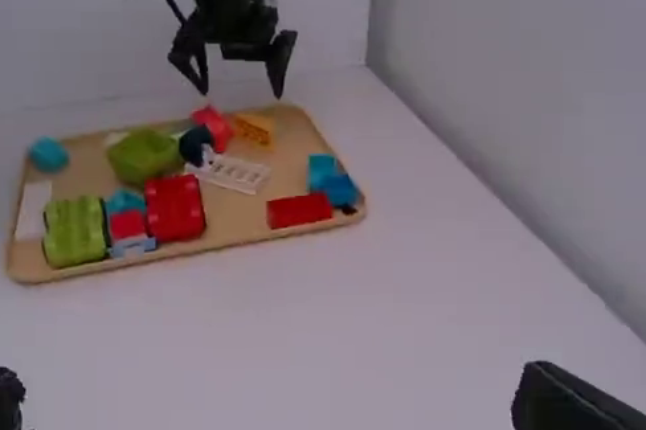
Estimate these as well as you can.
from the fingertips, is the tray at [241, 233] under 200 millimetres away
(Y/N) -> N
